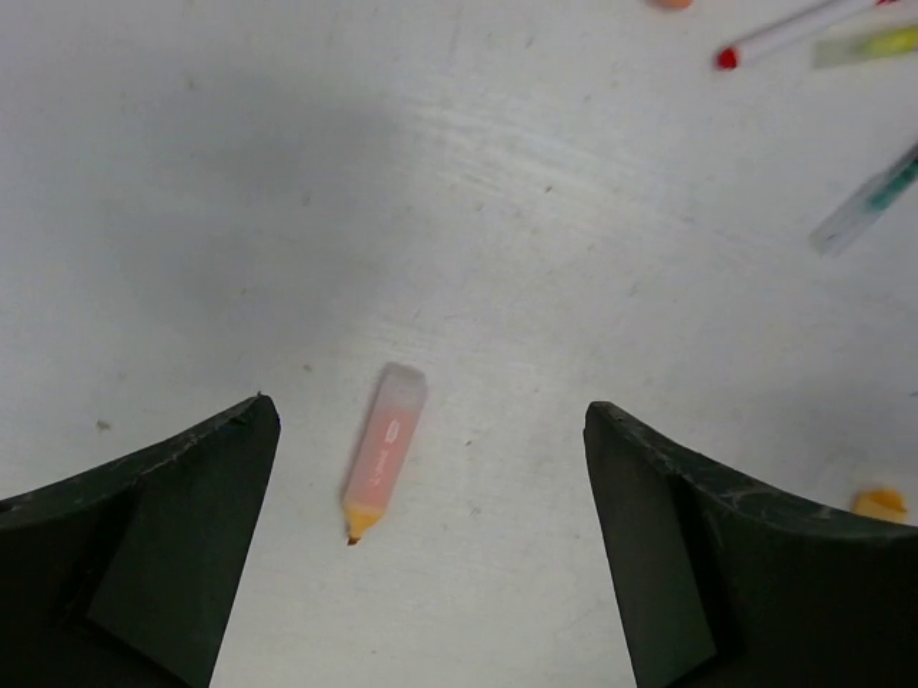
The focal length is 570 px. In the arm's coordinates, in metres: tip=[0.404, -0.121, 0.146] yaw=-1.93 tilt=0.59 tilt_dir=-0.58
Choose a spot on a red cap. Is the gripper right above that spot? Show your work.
Red cap: pixel (727, 60)
Where the gripper would land: (399, 301)
Offset right in the picture: about 0.149 m
Offset up in the picture: about 0.109 m
Picture right, in the arm's axes = (cos(yaw), sin(yaw)) = (cos(-1.93), sin(-1.93)) = (-0.352, -0.936)
Picture up, in the arm's axes = (-sin(yaw), cos(yaw)) = (0.936, -0.352)
Move = offset right * picture right + offset up * picture up = 0.149 * (-0.352, -0.936) + 0.109 * (0.936, -0.352) = (0.050, -0.178) m
Goal = tip + move = (0.404, -0.121) + (0.050, -0.178) = (0.454, -0.299) m
Length of the move = sqrt(0.050^2 + (-0.178)^2) = 0.185 m
Lined up (within 0.02 m)? 0.185 >= 0.02, so no
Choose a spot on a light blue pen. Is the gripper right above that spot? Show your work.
Light blue pen: pixel (878, 194)
Where the gripper would land: (399, 301)
Offset right in the picture: about 0.242 m
Offset up in the picture: about 0.051 m
Picture right, in the arm's axes = (cos(yaw), sin(yaw)) = (cos(-1.93), sin(-1.93)) = (-0.352, -0.936)
Picture up, in the arm's axes = (-sin(yaw), cos(yaw)) = (0.936, -0.352)
Move = offset right * picture right + offset up * picture up = 0.242 * (-0.352, -0.936) + 0.051 * (0.936, -0.352) = (-0.037, -0.244) m
Goal = tip + move = (0.404, -0.121) + (-0.037, -0.244) = (0.367, -0.365) m
Length of the move = sqrt((-0.037)^2 + (-0.244)^2) = 0.247 m
Lined up (within 0.02 m)? 0.247 >= 0.02, so no
